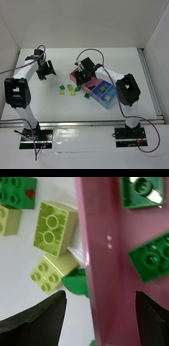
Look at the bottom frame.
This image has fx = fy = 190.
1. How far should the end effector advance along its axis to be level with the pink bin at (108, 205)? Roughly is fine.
About 0.05 meters, forward only.
